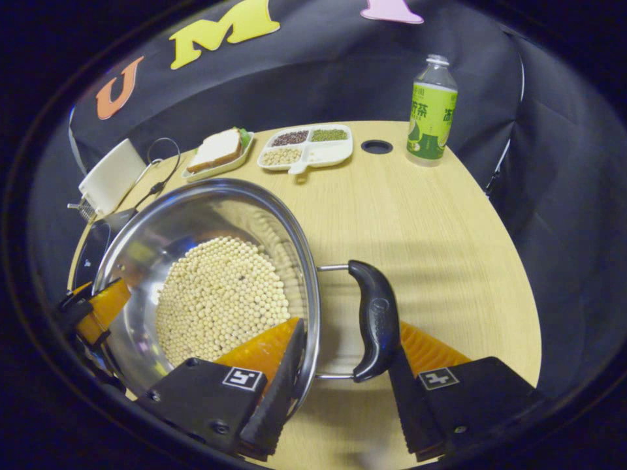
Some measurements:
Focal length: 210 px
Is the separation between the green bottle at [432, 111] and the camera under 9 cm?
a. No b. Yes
a
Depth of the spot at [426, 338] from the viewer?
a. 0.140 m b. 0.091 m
b
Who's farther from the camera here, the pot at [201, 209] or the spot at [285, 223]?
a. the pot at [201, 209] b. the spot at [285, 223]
a
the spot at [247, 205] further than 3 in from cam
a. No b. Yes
b
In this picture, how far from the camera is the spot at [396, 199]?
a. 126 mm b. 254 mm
b
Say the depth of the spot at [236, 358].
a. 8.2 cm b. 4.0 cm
a
